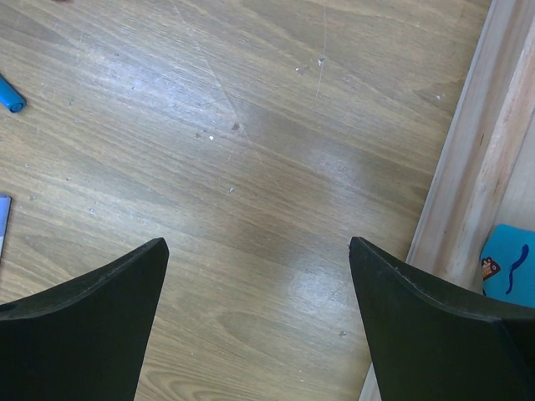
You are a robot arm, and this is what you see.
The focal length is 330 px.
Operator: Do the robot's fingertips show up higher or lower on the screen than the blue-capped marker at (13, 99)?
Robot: Lower
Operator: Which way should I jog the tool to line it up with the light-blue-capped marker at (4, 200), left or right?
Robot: Left
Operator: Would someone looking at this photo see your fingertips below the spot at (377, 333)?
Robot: No
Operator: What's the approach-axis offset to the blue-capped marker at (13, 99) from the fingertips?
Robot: Roughly 11.5 cm
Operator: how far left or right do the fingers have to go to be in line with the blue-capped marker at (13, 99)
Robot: 16.6 cm left
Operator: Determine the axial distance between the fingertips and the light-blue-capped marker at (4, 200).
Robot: Roughly 7.2 cm
